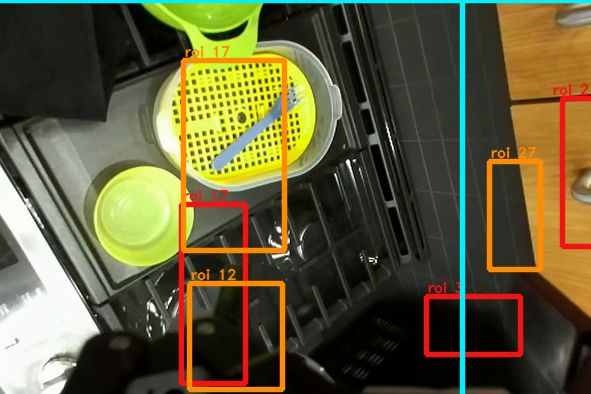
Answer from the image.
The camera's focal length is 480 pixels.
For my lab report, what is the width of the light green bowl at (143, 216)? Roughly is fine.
It's about 5 inches across.

